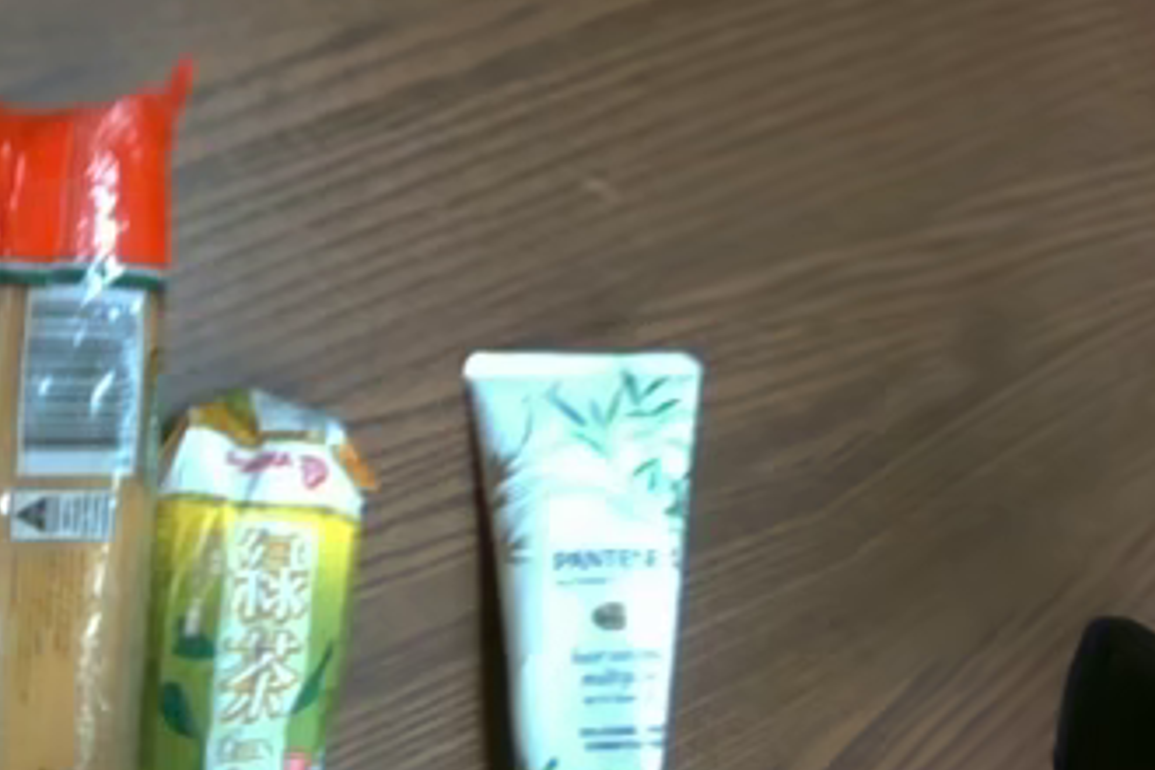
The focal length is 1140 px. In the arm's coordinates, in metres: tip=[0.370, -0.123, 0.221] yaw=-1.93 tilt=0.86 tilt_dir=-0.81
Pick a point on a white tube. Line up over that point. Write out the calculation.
White tube: pixel (582, 414)
Spot straight below the gripper: (63, 637)
Error right in the picture ~ 0.156 m
Error up in the picture ~ 0.067 m
Picture right, in the arm's axes = (cos(yaw), sin(yaw)) = (cos(-1.93), sin(-1.93)) = (-0.352, -0.936)
Picture up, in the arm's axes = (-sin(yaw), cos(yaw)) = (0.936, -0.352)
Move = error right * picture right + error up * picture up = 0.156 * (-0.352, -0.936) + 0.067 * (0.936, -0.352) = (0.008, -0.170) m
Goal = tip + move = (0.370, -0.123) + (0.008, -0.170) = (0.378, -0.293) m
Distance to move = sqrt(0.008**2 + (-0.170)**2) = 0.170 m
Lined up before the move (within 0.02 m)? 0.170 >= 0.02, so no
